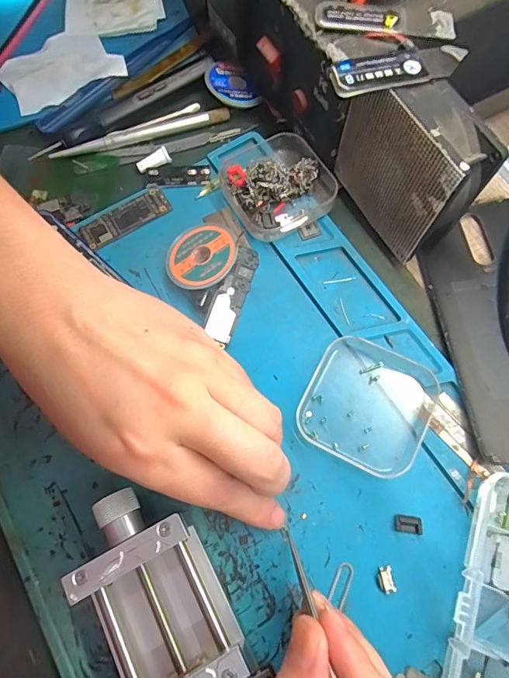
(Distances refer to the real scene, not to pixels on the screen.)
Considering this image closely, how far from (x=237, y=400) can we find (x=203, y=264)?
0.103m

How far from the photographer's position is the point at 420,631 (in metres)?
0.204

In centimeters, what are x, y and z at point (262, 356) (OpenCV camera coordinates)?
(0.5, 1.0, 25.2)

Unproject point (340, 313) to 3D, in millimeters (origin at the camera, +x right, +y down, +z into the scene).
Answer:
(51, -15, 259)

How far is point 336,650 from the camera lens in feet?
0.525

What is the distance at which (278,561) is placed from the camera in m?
0.216

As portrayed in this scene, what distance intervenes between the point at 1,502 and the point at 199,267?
16.6 cm

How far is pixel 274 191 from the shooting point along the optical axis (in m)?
0.265

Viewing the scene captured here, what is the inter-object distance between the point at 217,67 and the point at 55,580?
33.4 centimetres

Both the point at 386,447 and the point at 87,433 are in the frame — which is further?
the point at 386,447

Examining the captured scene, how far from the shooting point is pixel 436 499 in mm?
224

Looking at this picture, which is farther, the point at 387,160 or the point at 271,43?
the point at 271,43

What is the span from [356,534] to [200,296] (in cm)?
15.5

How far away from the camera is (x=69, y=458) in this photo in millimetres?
236

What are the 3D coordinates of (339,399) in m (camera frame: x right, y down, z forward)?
(0.047, 0.033, 0.240)

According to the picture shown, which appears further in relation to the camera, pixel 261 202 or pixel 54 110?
pixel 54 110

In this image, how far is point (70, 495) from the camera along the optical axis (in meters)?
0.229

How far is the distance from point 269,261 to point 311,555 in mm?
167

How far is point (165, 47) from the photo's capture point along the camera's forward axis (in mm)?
322

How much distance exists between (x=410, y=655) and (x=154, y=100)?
362mm

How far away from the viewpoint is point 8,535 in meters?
0.222

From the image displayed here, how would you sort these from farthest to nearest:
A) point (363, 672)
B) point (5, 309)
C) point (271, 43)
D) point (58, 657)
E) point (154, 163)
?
point (154, 163) → point (271, 43) → point (58, 657) → point (5, 309) → point (363, 672)

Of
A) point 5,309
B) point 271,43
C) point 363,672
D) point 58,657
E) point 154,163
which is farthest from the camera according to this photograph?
point 154,163
